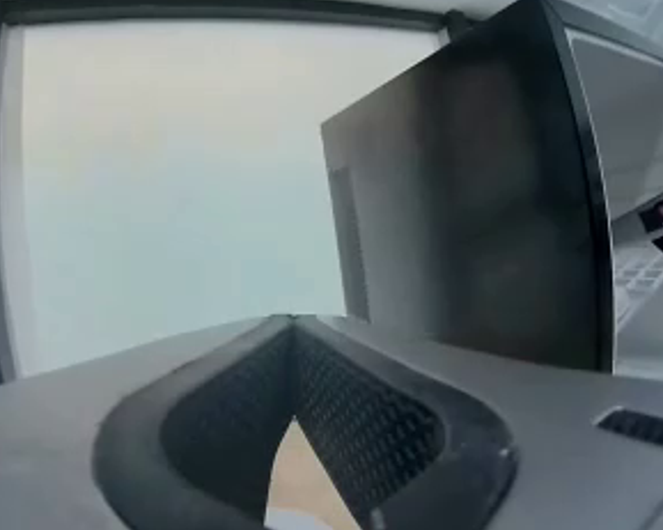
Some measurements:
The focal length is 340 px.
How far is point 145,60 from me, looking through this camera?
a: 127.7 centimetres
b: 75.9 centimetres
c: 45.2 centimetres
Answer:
b: 75.9 centimetres
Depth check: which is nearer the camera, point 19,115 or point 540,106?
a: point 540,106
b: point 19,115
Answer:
a: point 540,106
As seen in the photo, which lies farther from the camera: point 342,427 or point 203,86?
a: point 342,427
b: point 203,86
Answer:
b: point 203,86
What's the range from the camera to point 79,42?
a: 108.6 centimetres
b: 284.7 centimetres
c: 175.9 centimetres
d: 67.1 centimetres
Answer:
d: 67.1 centimetres
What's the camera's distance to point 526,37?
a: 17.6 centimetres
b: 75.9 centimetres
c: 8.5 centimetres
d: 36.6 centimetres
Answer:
a: 17.6 centimetres
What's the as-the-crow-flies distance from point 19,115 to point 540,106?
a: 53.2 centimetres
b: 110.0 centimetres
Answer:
b: 110.0 centimetres
